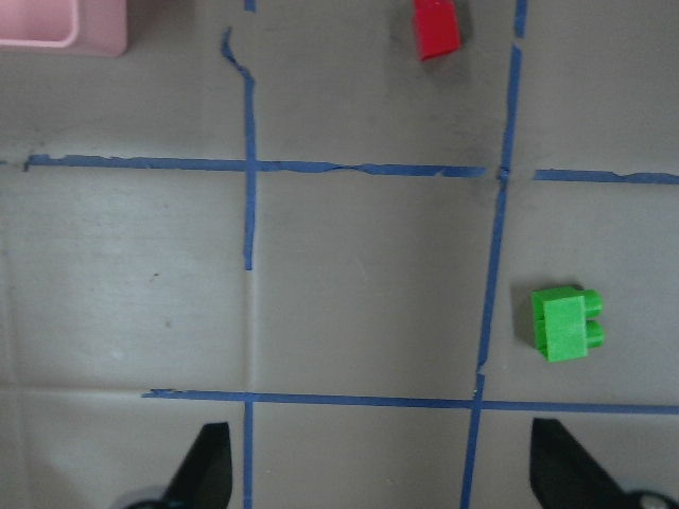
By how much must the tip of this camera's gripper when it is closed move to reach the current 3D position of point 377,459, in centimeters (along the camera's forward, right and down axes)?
(37.0, 2.3, 16.6)

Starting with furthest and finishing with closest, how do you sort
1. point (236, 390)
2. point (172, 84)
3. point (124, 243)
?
1. point (236, 390)
2. point (124, 243)
3. point (172, 84)

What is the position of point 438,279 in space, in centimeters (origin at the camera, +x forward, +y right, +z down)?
(48.5, 9.2, 2.8)

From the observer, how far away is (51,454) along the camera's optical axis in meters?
0.533

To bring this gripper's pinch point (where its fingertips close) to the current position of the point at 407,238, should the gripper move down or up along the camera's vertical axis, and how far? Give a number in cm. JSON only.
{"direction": "up", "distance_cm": 7.3}

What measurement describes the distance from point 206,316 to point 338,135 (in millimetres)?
224

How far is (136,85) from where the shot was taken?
1.469 ft

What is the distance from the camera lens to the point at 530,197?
46.6 cm

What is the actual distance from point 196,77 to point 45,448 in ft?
1.405

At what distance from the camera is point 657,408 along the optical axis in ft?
1.683

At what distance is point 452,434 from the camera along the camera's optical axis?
0.522 meters

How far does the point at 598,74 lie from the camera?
0.441 m

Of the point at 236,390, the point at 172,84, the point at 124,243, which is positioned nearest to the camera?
the point at 172,84

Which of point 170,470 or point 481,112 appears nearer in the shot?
point 481,112

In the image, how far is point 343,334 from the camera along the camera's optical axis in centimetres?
49.9

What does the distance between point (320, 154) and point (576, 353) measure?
1.008 feet

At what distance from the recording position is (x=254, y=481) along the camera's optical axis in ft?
1.766

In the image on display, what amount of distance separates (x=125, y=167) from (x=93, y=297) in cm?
13.7

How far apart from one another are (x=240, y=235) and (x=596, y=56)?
0.366m

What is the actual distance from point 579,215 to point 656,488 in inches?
12.79

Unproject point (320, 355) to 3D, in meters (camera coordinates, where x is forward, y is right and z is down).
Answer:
(0.504, -0.026, 0.108)

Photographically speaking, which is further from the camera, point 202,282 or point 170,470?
point 170,470

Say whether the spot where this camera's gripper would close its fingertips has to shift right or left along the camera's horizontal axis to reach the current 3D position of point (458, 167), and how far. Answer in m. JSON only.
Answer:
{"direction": "right", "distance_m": 0.095}

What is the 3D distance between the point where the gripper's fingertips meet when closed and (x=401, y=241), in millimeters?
327

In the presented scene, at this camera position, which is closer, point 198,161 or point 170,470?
point 198,161

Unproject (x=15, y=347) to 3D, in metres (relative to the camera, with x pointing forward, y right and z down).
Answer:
(0.505, -0.342, 0.100)

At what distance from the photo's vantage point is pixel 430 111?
0.450m
